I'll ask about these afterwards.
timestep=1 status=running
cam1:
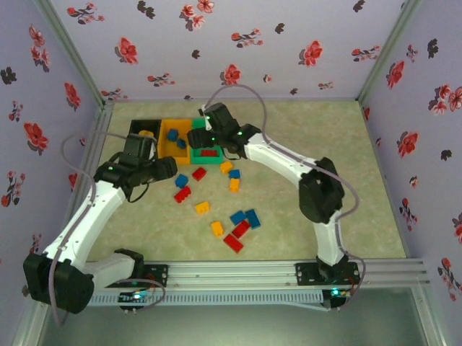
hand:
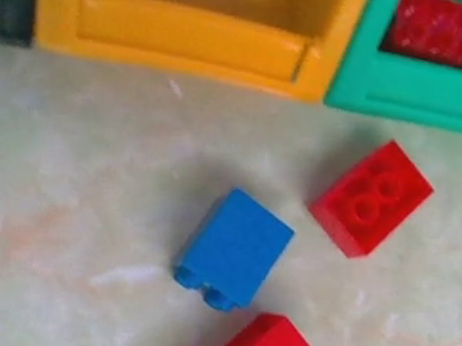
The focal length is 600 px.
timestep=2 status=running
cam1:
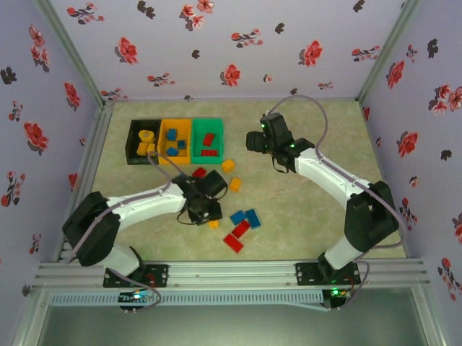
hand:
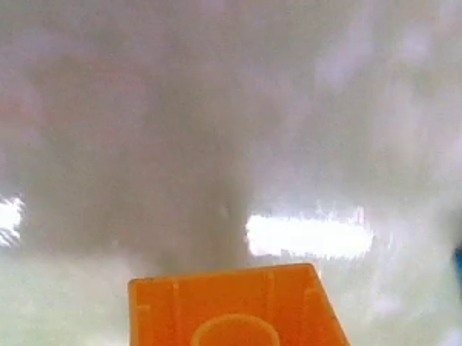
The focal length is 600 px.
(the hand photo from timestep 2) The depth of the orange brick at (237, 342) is 9.3 cm.
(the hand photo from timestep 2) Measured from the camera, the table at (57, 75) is 10.8 cm away.
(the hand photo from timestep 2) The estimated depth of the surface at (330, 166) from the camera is 12.6 cm.
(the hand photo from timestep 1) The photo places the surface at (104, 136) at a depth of 26.9 cm.
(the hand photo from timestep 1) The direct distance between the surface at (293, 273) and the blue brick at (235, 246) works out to 4.9 cm.
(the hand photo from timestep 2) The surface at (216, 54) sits 11.3 cm from the camera.
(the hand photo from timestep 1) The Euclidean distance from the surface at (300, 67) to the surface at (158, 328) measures 12.6 cm.
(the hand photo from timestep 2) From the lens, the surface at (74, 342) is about 12.8 cm away.
